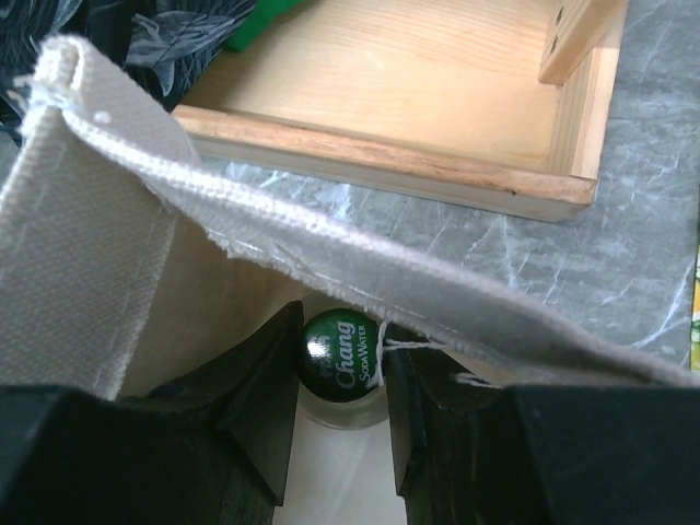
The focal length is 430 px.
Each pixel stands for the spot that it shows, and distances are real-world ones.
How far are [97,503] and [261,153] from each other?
27.0 cm

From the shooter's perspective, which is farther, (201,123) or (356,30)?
(356,30)

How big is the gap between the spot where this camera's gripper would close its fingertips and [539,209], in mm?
178

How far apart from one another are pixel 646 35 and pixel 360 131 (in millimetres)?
218

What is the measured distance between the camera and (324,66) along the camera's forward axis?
1.025ft

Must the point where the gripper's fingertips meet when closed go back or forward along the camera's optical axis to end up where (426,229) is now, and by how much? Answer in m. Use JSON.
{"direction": "forward", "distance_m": 0.153}

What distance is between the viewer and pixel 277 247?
0.203ft

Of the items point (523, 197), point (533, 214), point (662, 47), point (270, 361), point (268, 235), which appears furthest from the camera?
point (662, 47)

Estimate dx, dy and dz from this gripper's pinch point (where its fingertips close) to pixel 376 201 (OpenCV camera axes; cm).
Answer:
(1.9, -6.0, 15.8)

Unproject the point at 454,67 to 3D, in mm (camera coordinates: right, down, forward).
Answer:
(69, -138, 305)

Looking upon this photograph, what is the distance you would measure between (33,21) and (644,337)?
421 millimetres

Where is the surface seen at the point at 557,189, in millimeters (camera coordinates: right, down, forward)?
(114, -40, 246)

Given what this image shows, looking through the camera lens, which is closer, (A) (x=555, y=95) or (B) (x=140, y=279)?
(B) (x=140, y=279)

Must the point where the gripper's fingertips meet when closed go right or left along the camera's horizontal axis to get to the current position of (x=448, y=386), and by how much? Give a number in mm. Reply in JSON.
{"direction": "right", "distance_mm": 22}

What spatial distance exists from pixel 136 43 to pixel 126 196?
0.232 meters

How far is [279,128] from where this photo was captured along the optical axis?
262mm

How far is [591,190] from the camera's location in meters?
0.245

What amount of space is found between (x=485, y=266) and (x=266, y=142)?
0.166 m

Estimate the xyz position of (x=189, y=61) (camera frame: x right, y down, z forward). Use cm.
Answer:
(-10.5, -12.4, 26.6)

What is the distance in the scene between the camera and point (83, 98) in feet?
0.156

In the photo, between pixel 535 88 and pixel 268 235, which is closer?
pixel 268 235

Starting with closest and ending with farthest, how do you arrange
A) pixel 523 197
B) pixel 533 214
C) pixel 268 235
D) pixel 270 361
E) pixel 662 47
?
1. pixel 268 235
2. pixel 270 361
3. pixel 523 197
4. pixel 533 214
5. pixel 662 47

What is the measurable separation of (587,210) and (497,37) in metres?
0.139

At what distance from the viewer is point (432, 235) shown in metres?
0.302

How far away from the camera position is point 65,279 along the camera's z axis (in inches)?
2.27

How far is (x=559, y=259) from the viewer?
0.295 m

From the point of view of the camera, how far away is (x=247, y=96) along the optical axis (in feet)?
1.034
